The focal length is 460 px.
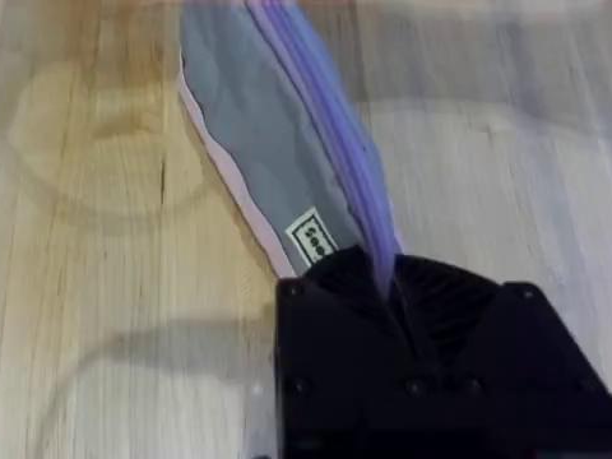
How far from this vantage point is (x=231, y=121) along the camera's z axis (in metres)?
0.235

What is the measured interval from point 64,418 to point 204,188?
0.505 feet

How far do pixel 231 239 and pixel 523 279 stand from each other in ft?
0.572

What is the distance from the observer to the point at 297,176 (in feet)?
0.715

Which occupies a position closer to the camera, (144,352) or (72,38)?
(144,352)

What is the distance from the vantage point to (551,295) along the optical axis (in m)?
0.283

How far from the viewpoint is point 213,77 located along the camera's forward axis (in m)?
0.237

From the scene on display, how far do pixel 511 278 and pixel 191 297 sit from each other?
18.9 centimetres

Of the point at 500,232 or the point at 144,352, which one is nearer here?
the point at 144,352

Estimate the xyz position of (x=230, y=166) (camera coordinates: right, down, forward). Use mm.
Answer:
(-41, -34, 247)

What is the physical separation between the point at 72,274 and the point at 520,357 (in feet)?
0.795

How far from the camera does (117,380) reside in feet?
0.826

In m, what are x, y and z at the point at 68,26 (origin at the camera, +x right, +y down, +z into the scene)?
(-0.169, -0.145, 0.319)

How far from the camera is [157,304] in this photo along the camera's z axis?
0.266 meters

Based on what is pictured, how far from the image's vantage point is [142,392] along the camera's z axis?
25.1 centimetres

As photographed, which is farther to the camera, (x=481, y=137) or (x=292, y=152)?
(x=481, y=137)

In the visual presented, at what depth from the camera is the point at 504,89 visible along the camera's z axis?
1.062 ft

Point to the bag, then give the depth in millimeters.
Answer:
[260, 140], 226 millimeters
